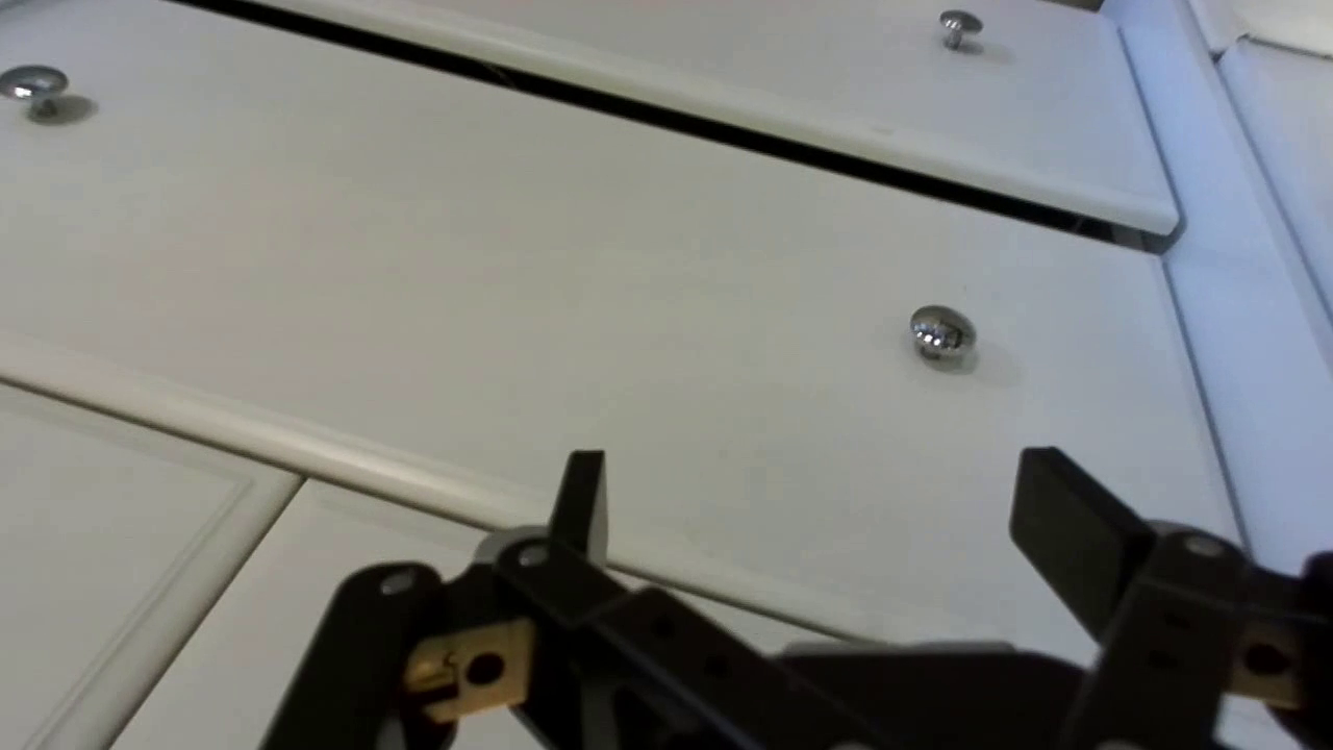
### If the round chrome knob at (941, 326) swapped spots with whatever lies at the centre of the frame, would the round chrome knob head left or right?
left

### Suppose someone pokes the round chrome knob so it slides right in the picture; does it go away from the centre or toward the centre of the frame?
away from the centre

